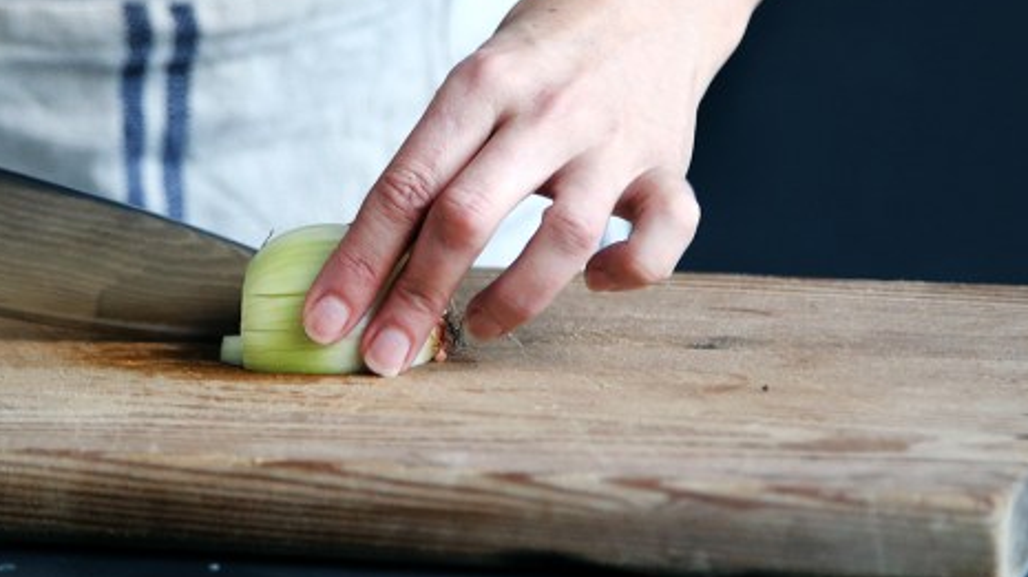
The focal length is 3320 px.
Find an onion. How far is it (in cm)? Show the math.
Location: (286, 310)
Endpoints: (248, 268), (421, 363)
Apparent span = √((421 - 248)² + (363 - 268)²) = 197 px
True span ≈ 6.0 cm
Depth = focal length × true span / apparent span = 3320 × 6.0 / 197 = 101.1 cm
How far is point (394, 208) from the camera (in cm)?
100.3
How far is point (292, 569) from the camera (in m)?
0.89
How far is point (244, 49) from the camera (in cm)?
124.1
